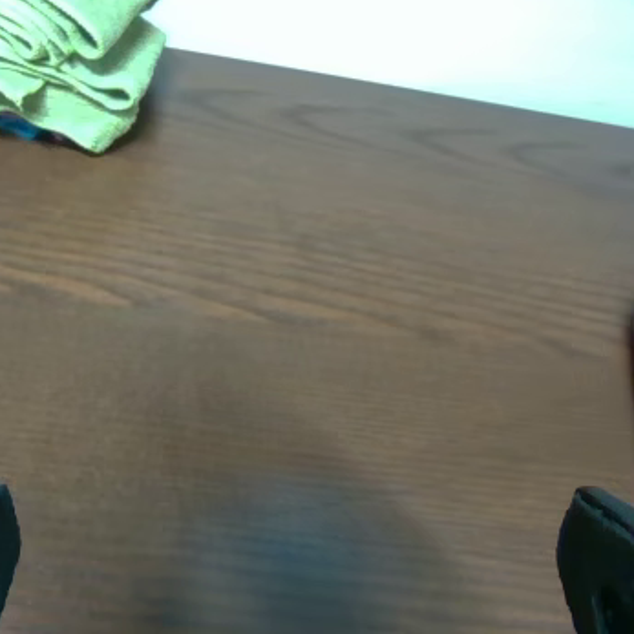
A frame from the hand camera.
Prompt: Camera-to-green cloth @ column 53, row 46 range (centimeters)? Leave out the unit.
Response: 36.3

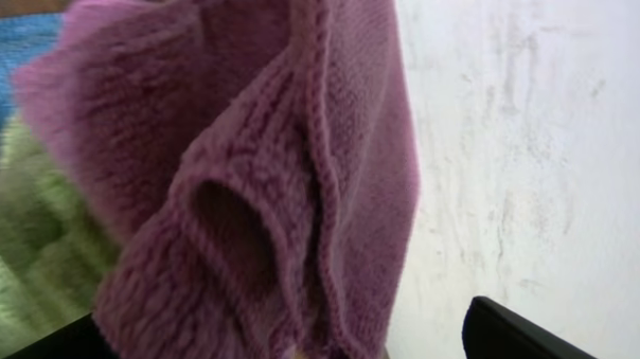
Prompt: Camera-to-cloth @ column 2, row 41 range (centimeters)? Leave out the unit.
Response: 14.5

